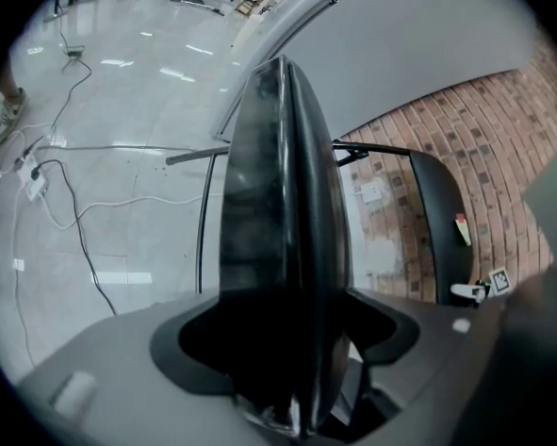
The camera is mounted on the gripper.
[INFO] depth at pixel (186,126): 0.499 meters
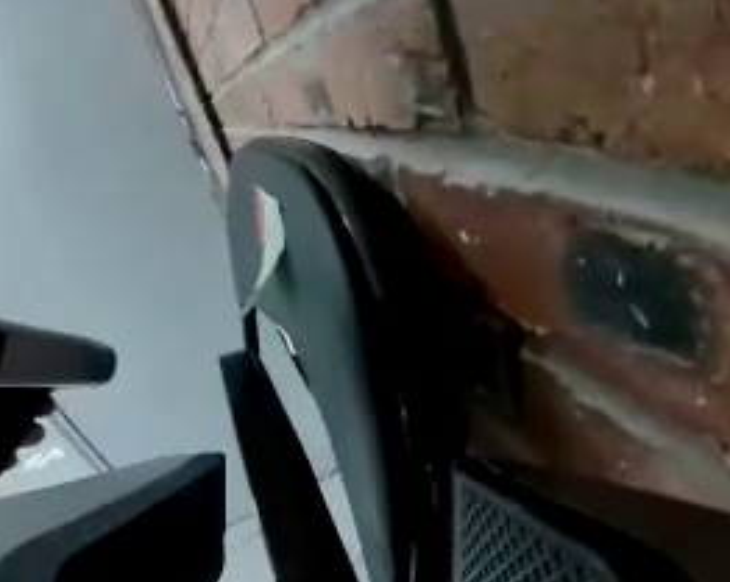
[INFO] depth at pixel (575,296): 0.102 meters
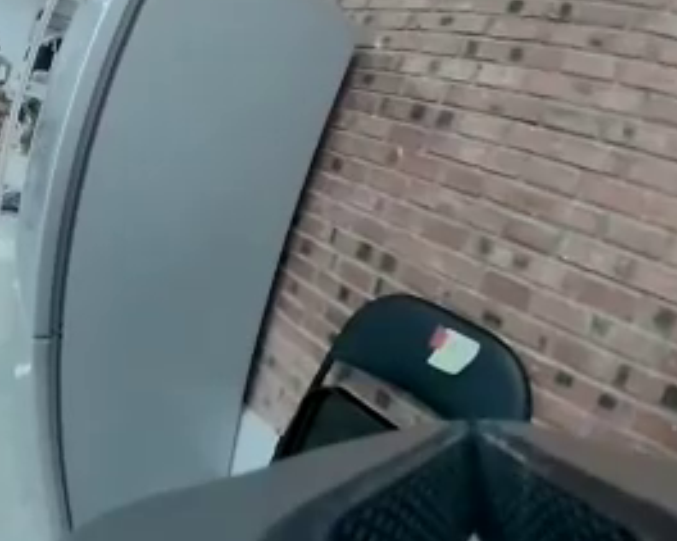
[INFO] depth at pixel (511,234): 0.674 meters
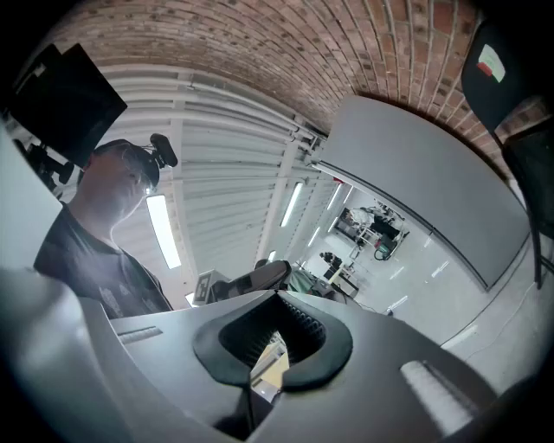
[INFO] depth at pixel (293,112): 1.580 meters
